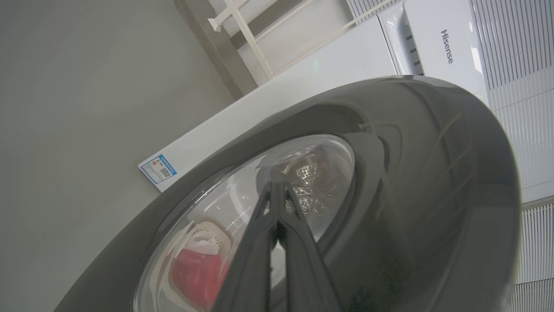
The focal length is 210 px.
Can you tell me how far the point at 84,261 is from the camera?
1.526 ft

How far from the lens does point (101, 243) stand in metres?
0.507

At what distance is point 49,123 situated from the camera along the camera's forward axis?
0.488 m

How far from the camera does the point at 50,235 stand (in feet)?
1.399

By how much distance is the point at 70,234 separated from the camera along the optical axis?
0.461 metres

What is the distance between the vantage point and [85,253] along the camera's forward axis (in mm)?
473

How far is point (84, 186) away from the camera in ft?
1.699

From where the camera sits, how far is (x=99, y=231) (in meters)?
0.514

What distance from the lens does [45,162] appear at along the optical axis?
461mm
